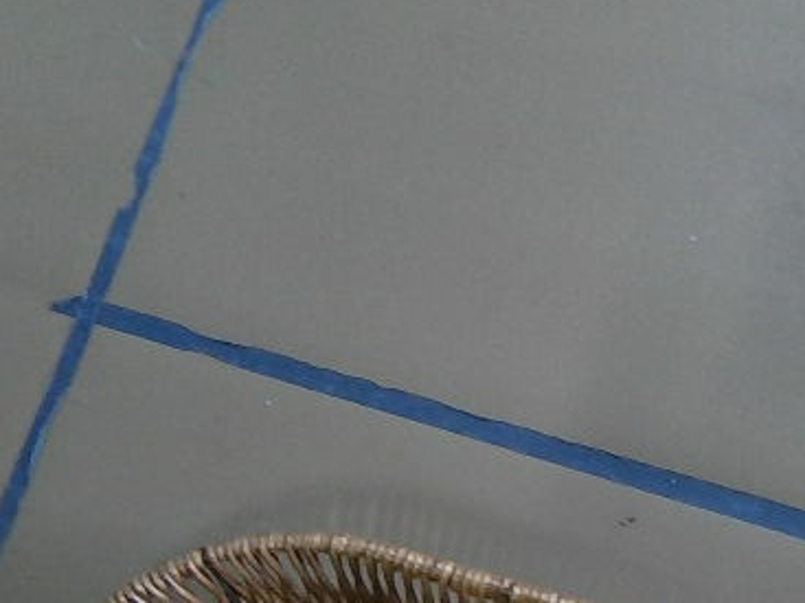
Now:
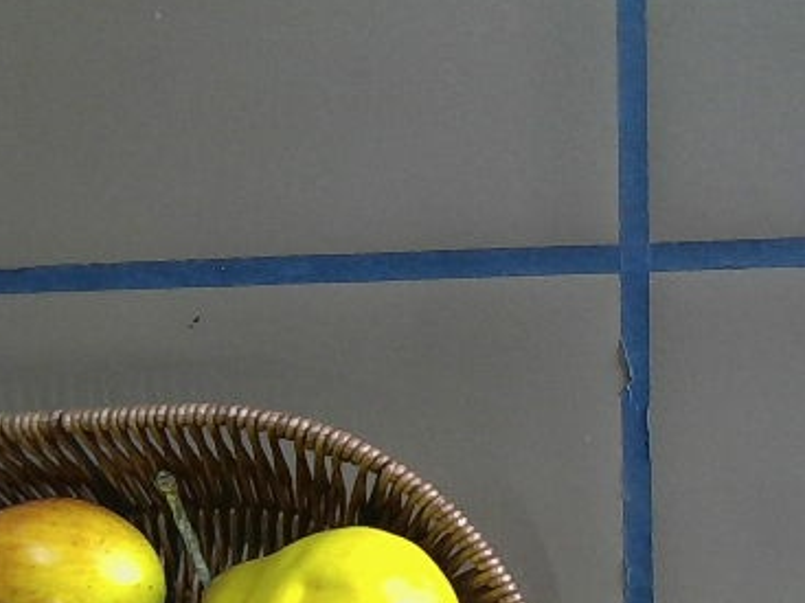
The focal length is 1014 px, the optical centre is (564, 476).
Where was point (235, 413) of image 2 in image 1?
out of view
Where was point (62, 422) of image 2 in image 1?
[510, 591]
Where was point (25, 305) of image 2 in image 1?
[474, 451]
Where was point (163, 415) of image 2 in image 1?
out of view
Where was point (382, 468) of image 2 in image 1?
out of view
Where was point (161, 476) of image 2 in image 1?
out of view
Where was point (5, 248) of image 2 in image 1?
[475, 394]
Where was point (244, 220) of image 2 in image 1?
[708, 443]
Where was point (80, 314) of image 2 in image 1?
[521, 476]
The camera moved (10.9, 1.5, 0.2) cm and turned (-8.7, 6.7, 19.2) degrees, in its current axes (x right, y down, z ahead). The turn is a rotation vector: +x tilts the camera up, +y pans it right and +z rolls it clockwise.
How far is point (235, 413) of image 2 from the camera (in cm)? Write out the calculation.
Match in image 1: out of view, so can't triangulate
Estimated depth ~ 32.0 cm
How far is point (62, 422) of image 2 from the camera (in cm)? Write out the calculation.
Match in image 1: (510, 591)
Lens distortion: small
Corrected for the turn = (510, 591) rotated by (8.7, -6.7, -19.2) degrees = (408, 471)
Parallax in x = 408 - 62 = 346 px
Pixels from centre = 408 - 564 = -156 px
Depth = (focal length * move right - pixels from centre * move ahead) / parallax = (1014 * 10.9 - (-156) * 0.2) / 346 = (11052.6 - (-31.2)) / 346 = 11083.8 / 346 = 32.0 cm
